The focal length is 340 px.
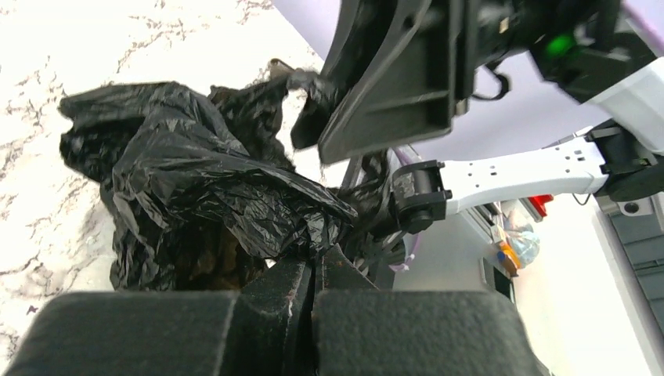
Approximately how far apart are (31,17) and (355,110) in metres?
0.356

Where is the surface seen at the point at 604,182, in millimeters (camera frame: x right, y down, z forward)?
(329, -12, 410)

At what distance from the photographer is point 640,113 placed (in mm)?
320

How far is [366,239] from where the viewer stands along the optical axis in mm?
527

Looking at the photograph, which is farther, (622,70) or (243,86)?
(243,86)

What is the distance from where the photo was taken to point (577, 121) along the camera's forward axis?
0.657m

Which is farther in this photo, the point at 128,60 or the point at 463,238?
the point at 463,238

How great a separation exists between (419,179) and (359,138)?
301 millimetres

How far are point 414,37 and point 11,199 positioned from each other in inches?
12.36

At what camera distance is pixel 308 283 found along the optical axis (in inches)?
3.36

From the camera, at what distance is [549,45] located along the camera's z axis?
242 mm

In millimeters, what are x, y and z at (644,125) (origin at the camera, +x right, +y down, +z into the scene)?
(310, -66, 335)

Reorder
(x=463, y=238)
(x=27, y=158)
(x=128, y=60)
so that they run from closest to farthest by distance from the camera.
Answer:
1. (x=27, y=158)
2. (x=128, y=60)
3. (x=463, y=238)

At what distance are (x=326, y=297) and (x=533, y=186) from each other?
1.553 ft

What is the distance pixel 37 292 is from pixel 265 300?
0.275 metres

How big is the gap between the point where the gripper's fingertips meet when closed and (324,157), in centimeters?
4.6

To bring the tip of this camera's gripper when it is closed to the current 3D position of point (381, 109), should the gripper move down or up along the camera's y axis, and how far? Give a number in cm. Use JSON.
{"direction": "up", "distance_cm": 6.3}

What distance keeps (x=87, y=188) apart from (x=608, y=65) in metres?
0.427

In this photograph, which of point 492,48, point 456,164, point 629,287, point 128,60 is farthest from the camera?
point 629,287

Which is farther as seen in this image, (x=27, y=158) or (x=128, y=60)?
(x=128, y=60)

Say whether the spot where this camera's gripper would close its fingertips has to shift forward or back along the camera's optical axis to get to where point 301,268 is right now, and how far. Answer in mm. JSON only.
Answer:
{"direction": "back", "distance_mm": 55}

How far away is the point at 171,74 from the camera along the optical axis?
0.408 metres

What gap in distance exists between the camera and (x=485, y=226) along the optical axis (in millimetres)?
943

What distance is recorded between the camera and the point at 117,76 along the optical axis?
357 mm

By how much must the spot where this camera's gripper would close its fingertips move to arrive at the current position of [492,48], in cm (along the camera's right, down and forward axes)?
(10.8, -11.0, 6.5)

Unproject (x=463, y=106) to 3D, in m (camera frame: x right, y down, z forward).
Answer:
(0.078, -0.052, 0.206)

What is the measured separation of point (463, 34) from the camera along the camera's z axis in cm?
18.1
